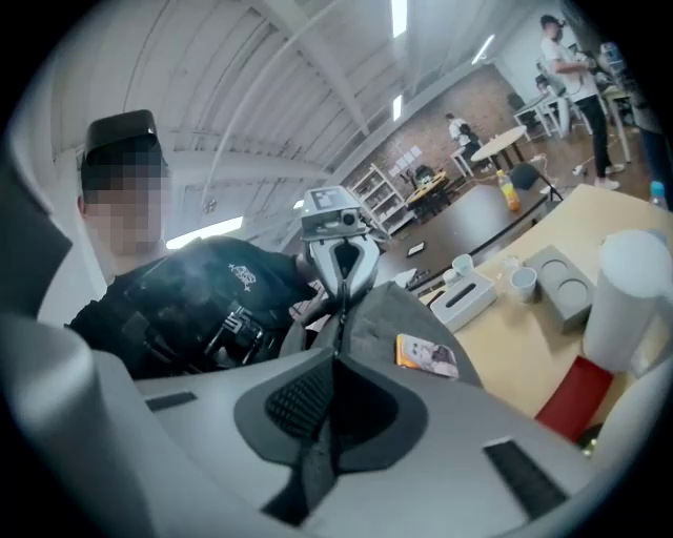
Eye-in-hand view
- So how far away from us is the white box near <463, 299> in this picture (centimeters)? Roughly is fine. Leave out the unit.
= 47
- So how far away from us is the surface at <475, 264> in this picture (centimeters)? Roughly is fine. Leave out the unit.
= 64
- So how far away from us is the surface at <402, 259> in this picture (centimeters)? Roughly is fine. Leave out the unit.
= 130
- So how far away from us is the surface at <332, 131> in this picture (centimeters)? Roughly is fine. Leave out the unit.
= 302
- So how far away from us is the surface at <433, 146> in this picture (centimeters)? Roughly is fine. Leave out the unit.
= 325
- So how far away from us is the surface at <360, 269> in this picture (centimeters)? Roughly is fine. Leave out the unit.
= 20
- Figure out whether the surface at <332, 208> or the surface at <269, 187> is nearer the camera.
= surface at <332, 208>
